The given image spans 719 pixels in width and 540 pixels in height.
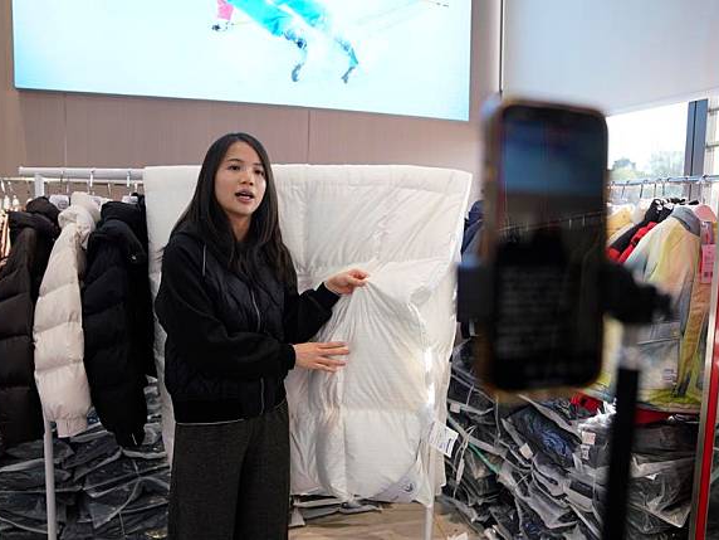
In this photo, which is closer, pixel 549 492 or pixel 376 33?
pixel 549 492

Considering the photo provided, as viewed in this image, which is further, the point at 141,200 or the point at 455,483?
the point at 455,483

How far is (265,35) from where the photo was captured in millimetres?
2293

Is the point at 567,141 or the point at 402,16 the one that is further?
the point at 402,16

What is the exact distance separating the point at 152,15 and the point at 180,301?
1476 millimetres

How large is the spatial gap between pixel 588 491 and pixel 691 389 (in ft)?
1.45

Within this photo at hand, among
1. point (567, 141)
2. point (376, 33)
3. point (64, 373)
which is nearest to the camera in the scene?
point (567, 141)

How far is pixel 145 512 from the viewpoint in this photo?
1861mm

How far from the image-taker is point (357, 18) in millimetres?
2285

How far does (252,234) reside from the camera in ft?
4.36

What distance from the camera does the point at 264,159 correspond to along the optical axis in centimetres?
130

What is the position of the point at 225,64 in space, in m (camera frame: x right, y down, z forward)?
(-0.53, -0.81, 2.27)

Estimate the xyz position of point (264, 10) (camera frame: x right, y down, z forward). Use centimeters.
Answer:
(-38, -103, 229)

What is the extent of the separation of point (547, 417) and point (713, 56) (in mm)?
1328

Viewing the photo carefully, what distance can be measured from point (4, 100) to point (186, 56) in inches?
26.7

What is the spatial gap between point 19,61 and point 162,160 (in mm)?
592

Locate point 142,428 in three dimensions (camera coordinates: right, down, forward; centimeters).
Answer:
(-56, 41, 147)

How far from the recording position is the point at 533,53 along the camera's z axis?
0.35 metres

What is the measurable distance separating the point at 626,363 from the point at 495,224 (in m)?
0.10

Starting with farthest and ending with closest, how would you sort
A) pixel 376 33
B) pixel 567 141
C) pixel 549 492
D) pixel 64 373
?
pixel 376 33
pixel 549 492
pixel 64 373
pixel 567 141

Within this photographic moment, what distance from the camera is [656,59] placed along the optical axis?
43 cm

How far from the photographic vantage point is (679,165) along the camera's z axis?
0.55 metres

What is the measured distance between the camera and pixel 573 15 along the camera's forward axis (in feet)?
1.31
